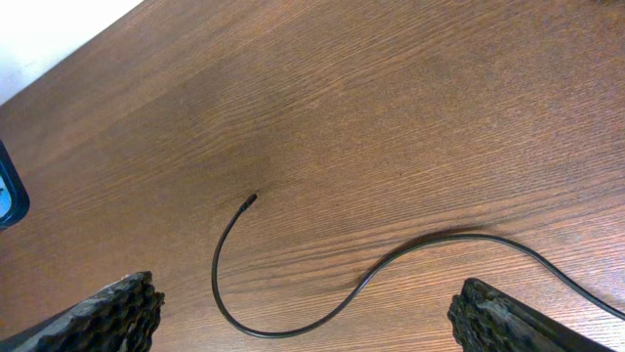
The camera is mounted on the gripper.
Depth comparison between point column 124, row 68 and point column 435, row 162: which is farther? point column 124, row 68
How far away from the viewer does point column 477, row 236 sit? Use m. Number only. 0.261
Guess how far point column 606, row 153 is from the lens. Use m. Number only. 0.236
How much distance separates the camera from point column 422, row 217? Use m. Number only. 0.283
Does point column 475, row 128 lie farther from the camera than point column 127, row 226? No
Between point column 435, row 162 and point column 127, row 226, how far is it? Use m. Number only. 0.396
